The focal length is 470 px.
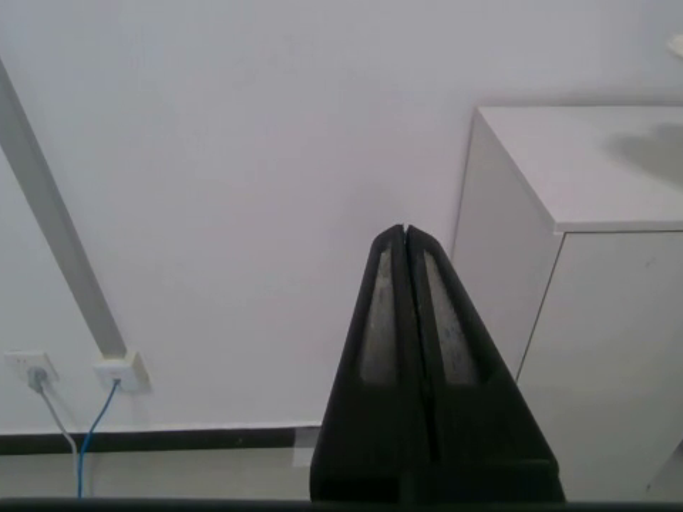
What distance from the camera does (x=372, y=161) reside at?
55.5 cm

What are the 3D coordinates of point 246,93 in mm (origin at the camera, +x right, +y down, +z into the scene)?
(-100, -173, 505)

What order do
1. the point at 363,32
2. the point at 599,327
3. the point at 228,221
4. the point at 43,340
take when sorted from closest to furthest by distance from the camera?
the point at 599,327, the point at 363,32, the point at 228,221, the point at 43,340

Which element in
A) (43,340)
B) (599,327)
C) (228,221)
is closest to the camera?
(599,327)

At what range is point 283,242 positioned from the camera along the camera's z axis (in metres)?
0.625

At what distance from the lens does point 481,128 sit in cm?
48.5

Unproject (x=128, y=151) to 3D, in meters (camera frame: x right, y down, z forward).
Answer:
(-0.240, -0.118, 0.545)

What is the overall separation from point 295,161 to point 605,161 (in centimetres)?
32.6

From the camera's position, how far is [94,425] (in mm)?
851

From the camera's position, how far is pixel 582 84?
1.645 feet

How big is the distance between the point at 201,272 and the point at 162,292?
0.070 metres

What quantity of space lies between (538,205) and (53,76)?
487 mm

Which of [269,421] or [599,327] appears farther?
[269,421]

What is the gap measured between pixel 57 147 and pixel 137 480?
25.26 inches

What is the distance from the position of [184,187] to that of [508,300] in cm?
39.3

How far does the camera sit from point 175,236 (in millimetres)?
617

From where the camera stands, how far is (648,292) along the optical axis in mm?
343

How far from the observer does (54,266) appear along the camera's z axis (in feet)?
2.118

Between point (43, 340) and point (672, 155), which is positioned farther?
point (43, 340)

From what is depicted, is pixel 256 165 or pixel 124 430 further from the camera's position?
pixel 124 430

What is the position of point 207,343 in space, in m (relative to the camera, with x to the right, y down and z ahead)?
(-0.210, 0.137, 0.744)

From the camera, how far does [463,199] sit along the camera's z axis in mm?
569

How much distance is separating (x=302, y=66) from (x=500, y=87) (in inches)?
8.38
